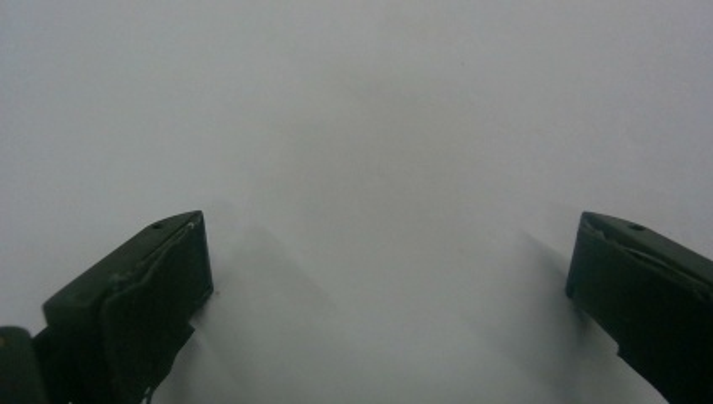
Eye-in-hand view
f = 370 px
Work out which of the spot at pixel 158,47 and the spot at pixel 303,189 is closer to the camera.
Looking at the spot at pixel 158,47 and the spot at pixel 303,189, the camera sits closer to the spot at pixel 303,189.

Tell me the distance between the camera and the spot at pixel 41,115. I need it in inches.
Looking through the camera, the spot at pixel 41,115 is about 5.4 inches away.

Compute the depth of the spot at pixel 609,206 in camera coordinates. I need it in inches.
As far as I can tell, the spot at pixel 609,206 is 5.0 inches from the camera.

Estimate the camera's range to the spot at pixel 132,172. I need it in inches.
The depth of the spot at pixel 132,172 is 5.1 inches.

